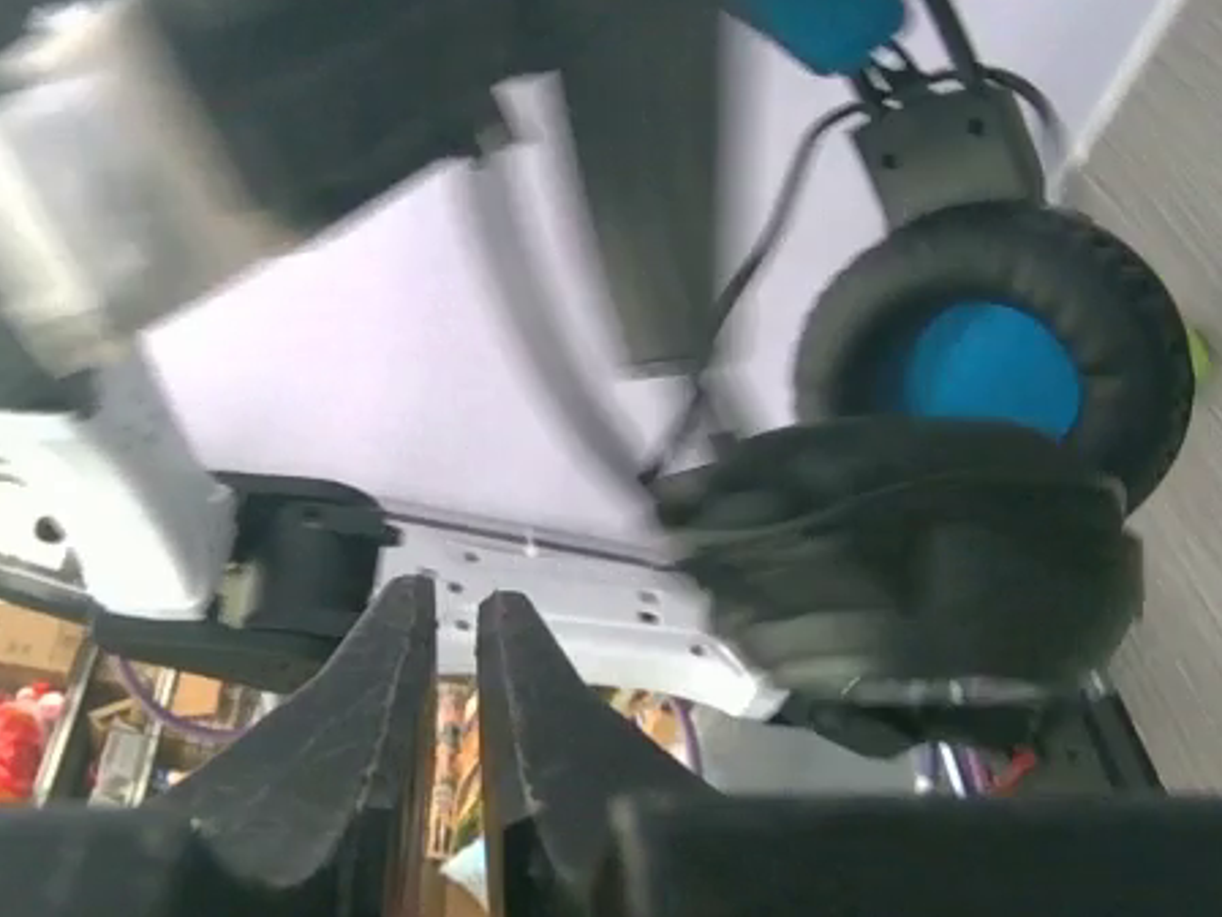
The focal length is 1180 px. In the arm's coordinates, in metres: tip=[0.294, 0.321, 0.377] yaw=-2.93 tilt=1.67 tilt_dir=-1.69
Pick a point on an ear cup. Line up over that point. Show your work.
Ear cup: at (910, 551)
Going straight down, the gripper lands: right of the picture
Offset right in the picture ≈ -0.005 m
Offset up in the picture ≈ 0.056 m
Picture right, in the arm's axes = (cos(yaw), sin(yaw)) = (cos(-2.93), sin(-2.93)) = (-0.978, -0.210)
Picture up, in the arm's axes = (-sin(yaw), cos(yaw)) = (0.210, -0.978)
Move = offset right × picture right + offset up × picture up = -0.005 × (-0.978, -0.210) + 0.056 × (0.210, -0.978) = (0.017, -0.054) m
New position = tip + move = (0.294, 0.321) + (0.017, -0.054) = (0.311, 0.267) m
Length of the move = √(0.017² + (-0.054)²) = 0.057 m
Lined up to begin with (within 0.02 m)? 0.057 ≥ 0.02, so no
